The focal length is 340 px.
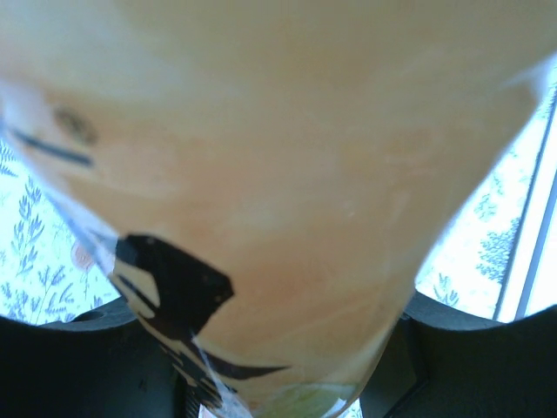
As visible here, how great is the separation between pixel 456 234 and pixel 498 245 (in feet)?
0.106

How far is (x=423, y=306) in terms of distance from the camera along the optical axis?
0.260 feet

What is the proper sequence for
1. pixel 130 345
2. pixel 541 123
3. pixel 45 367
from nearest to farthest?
1. pixel 45 367
2. pixel 130 345
3. pixel 541 123

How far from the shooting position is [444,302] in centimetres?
27.8

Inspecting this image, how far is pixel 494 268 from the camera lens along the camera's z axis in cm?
27.1

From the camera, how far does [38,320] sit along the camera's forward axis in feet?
1.151

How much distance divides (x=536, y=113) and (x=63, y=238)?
17.22 inches

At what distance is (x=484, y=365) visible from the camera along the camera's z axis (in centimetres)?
4.8

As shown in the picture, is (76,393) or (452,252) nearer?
(76,393)

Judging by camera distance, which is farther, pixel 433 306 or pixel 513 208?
pixel 513 208

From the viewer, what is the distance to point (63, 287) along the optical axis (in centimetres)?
34.4

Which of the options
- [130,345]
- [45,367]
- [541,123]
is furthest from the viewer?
[541,123]

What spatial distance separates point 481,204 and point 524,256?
0.052 metres

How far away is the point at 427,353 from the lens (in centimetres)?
6.2

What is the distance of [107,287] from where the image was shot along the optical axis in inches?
13.16

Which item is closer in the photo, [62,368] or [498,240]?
[62,368]

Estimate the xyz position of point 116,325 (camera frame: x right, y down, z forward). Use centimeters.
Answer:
(-2.9, 2.1, 6.2)

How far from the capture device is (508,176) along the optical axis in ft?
0.876

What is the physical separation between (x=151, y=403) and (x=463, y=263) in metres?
0.270

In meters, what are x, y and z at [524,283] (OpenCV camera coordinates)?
(0.197, 0.058, 0.267)

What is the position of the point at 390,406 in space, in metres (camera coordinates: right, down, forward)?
(0.026, 0.045, 0.078)

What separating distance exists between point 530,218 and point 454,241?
5.9 centimetres
